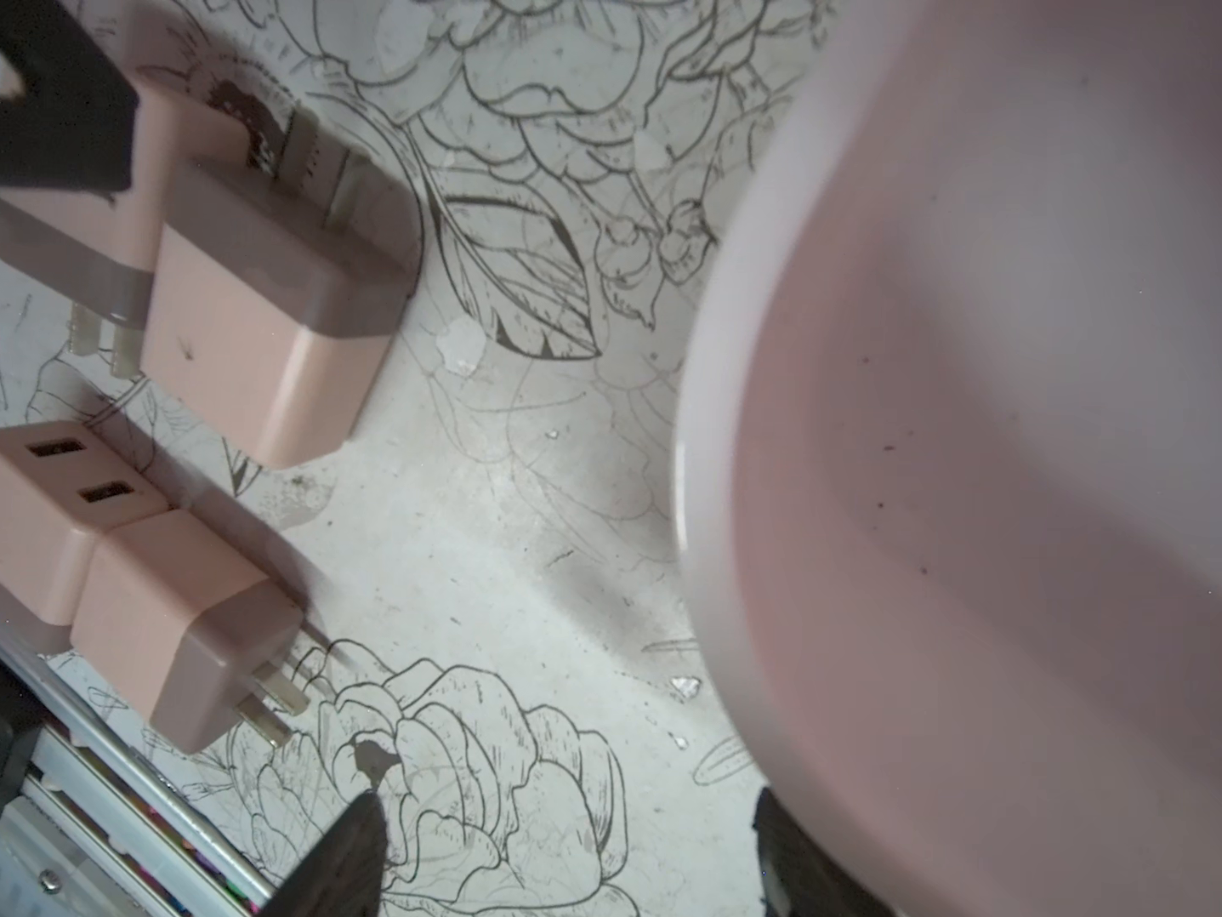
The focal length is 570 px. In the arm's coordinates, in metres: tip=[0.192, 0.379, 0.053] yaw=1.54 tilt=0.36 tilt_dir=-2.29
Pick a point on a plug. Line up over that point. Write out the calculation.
Plug: pixel (53, 491)
Going straight down, the gripper lands at: (627, 684)
Error right in the image ≈ -0.141 m
Error up in the image ≈ 0.039 m
Image right, in the arm's axes = (cos(yaw), sin(yaw)) = (cos(1.54), sin(1.54)) = (0.031, 1.000)
Image up, in the arm's axes = (-sin(yaw), cos(yaw)) = (-1.000, 0.031)
Move = error right × image right + error up × image up = -0.141 × (0.031, 1.000) + 0.039 × (-1.000, 0.031) = (-0.043, -0.140) m
Goal = tip + move = (0.192, 0.379) + (-0.043, -0.140) = (0.149, 0.239) m
Length of the move = √((-0.043)² + (-0.140)²) = 0.146 m
Lined up already (within 0.02 m)? 0.146 ≥ 0.02, so no
